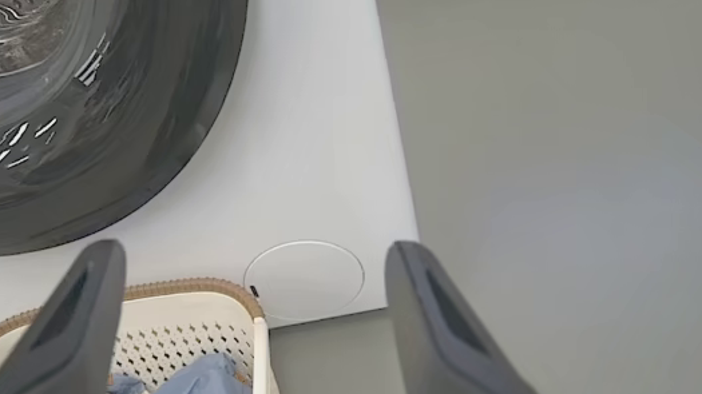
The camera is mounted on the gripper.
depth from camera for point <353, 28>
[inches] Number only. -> 17.2
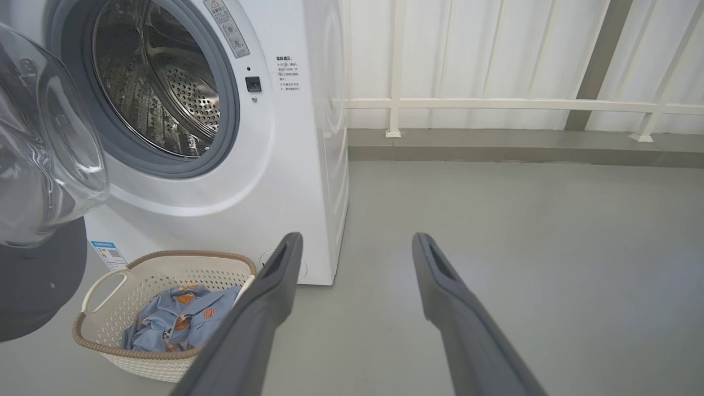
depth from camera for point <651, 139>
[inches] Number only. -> 45.9
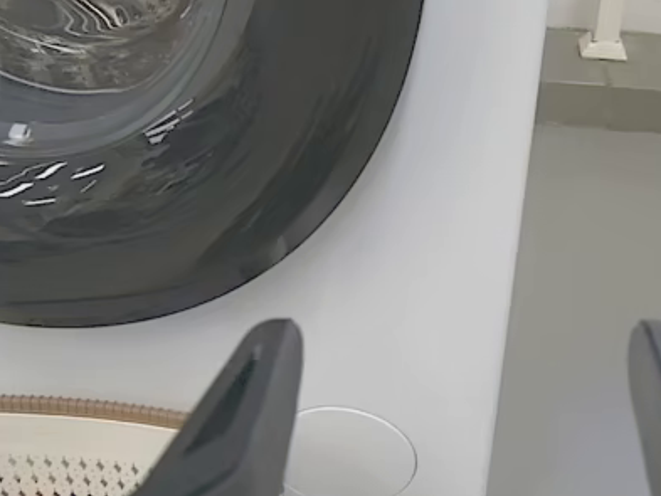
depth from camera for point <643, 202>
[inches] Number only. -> 41.3
